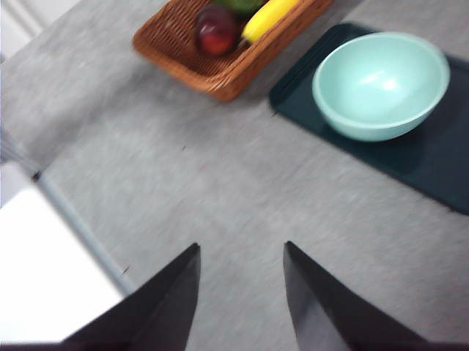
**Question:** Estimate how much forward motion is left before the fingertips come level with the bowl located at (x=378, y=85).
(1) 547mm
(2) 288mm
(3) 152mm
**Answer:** 2

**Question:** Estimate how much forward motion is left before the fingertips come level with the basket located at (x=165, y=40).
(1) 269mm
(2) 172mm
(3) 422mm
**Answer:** 3

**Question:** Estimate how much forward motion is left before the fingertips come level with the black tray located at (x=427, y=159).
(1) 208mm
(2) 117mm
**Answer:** 1

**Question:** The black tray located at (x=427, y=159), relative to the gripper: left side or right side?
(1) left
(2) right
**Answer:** 2

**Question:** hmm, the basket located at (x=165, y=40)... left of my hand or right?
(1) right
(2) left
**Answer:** 2

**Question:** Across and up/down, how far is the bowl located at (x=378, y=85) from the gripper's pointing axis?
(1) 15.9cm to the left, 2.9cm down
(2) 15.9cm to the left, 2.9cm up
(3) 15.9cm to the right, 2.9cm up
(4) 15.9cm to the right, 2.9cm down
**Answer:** 3

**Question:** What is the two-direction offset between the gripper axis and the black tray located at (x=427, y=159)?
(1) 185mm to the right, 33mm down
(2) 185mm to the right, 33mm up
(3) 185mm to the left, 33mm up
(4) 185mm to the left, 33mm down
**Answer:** 1

